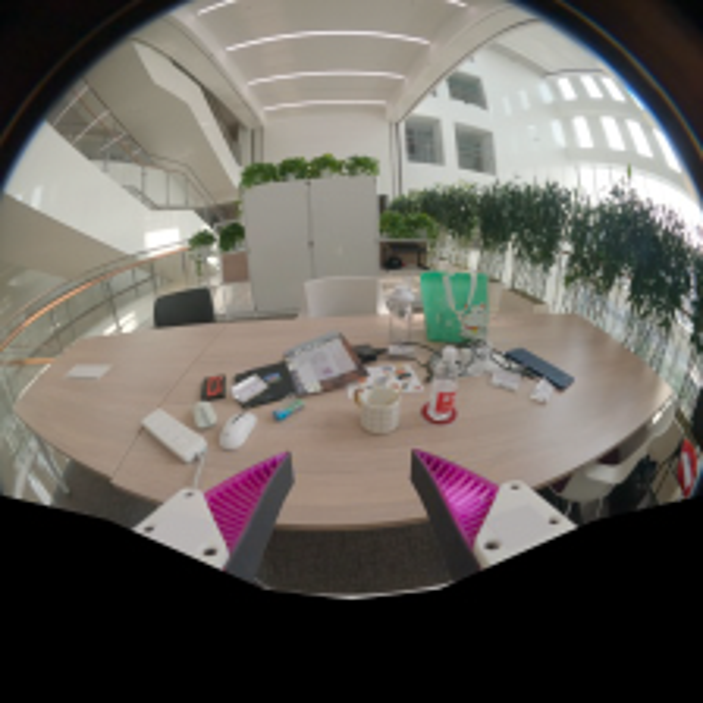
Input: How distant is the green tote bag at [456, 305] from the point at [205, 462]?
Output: 90.9 centimetres
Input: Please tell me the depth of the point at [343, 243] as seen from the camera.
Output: 299.9 centimetres
